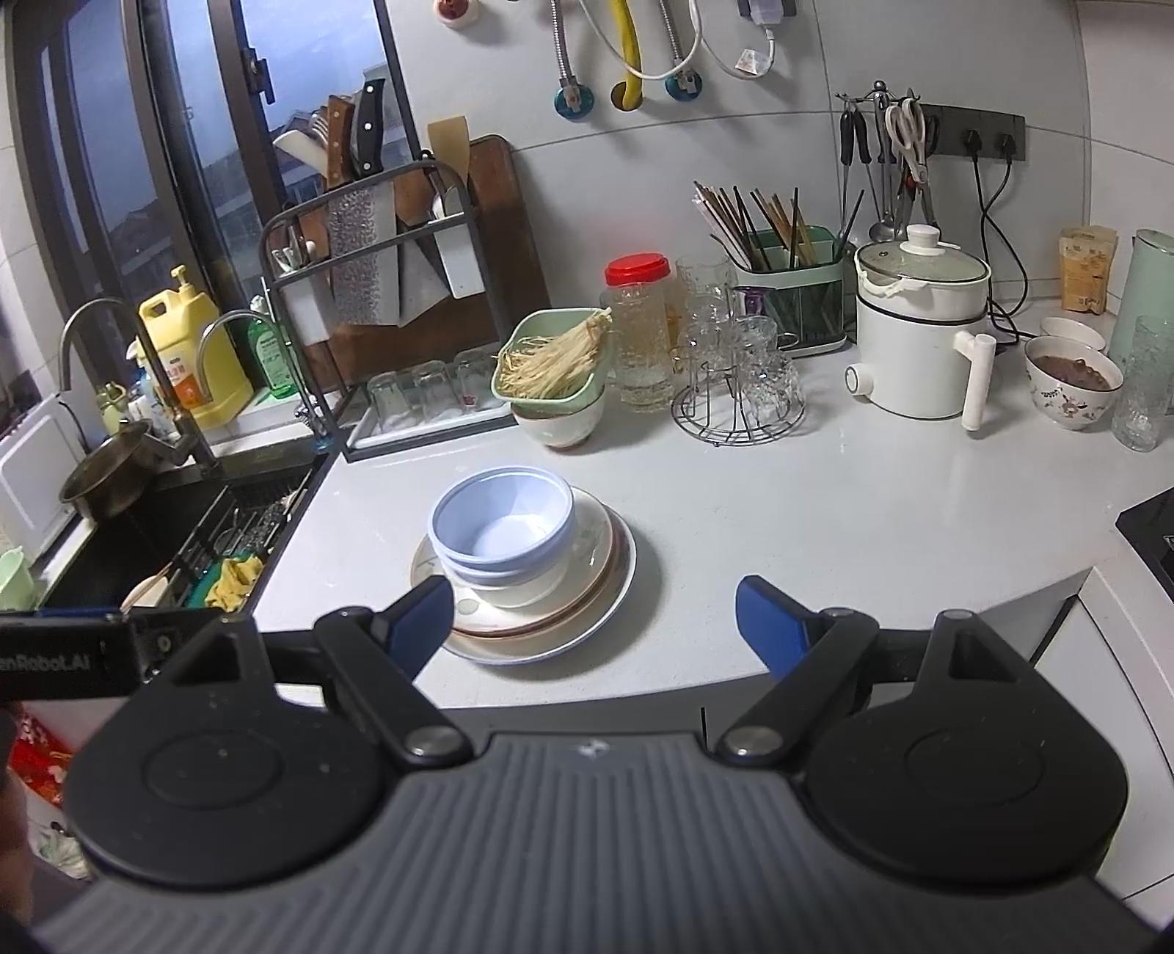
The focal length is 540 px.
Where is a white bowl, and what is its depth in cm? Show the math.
Pixel: (560, 432)
Edge pixels: (521, 429), (599, 419)
Apparent span = √((599 − 521)² + (429 − 419)²) = 79 px
Physical span ≈ 9.3 cm
Depth = focal length × physical span ÷ apparent span = 540 × 9.3 ÷ 79 = 63.6 cm
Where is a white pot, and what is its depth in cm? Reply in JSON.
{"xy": [927, 356], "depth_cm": 53.0}
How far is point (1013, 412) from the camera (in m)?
0.550
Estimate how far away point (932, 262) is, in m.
0.504
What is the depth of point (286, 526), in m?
0.656
